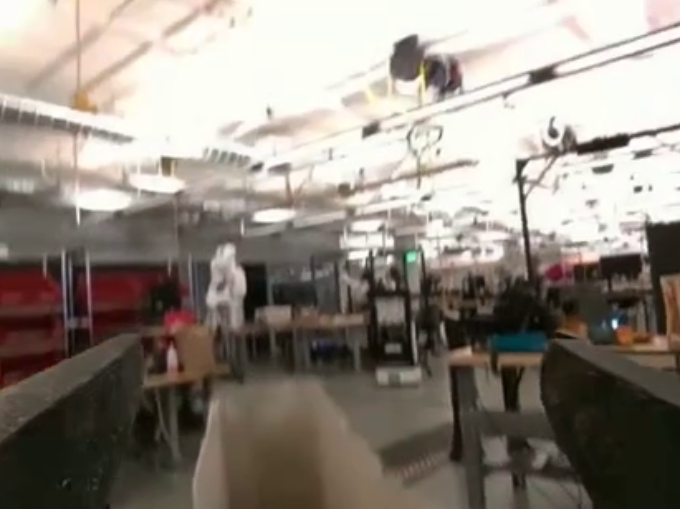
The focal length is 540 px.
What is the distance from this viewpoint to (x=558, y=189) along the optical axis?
401.1 cm

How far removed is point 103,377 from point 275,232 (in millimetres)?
4579

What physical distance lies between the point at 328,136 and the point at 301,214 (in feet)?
2.268

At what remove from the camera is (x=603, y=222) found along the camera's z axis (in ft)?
13.042

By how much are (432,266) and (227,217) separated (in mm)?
1798

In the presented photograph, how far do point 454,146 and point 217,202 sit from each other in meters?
2.018

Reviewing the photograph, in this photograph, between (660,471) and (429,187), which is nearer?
(660,471)

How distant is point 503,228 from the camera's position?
431.9cm

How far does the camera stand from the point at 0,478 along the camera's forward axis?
0.190 feet

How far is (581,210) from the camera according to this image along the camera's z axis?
398.9 cm

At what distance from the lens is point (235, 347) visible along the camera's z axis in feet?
11.289

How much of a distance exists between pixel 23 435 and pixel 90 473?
0.069 feet

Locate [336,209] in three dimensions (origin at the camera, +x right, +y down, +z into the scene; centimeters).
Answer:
(-4.5, -38.2, 453.8)

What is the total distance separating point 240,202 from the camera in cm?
461.2

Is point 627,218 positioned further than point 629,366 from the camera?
Yes

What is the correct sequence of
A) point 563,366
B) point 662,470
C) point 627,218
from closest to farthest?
point 662,470
point 563,366
point 627,218

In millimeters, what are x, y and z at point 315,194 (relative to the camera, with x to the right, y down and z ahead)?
(-228, -512, 4562)

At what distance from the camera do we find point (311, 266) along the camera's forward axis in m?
4.528

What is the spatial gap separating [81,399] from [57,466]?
10 mm

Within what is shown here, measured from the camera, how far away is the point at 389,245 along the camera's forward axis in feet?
14.595

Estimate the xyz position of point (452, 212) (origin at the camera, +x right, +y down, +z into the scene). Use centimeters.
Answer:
(87.8, -33.5, 438.7)

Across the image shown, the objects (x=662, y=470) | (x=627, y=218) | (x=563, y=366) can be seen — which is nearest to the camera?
(x=662, y=470)
